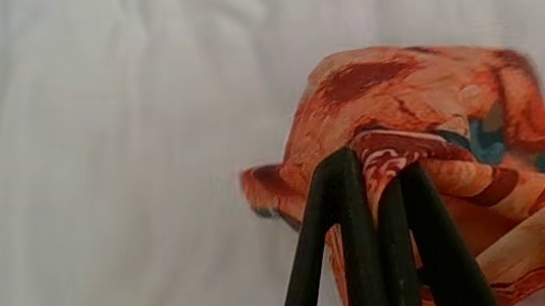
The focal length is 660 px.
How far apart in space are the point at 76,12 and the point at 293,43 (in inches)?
4.54

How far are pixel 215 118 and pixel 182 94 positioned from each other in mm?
22

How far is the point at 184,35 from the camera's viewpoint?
355mm

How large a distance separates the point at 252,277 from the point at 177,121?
0.089 metres

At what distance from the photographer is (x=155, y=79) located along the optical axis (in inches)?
13.71

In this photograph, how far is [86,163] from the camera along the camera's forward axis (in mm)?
335

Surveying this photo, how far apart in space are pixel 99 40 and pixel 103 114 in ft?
0.135

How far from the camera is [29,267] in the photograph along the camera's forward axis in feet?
1.047

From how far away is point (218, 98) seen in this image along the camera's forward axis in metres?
0.346

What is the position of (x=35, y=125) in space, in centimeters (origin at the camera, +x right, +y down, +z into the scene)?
(-12.0, -1.3, 34.0)

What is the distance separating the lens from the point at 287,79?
34.7cm

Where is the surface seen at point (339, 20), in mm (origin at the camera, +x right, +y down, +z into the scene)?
(36, -70, 353)

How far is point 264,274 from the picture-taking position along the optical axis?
1.041 feet

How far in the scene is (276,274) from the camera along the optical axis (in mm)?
318

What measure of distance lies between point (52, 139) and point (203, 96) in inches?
3.10

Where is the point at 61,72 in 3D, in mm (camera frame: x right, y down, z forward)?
(-108, -41, 349)

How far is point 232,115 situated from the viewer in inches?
13.49
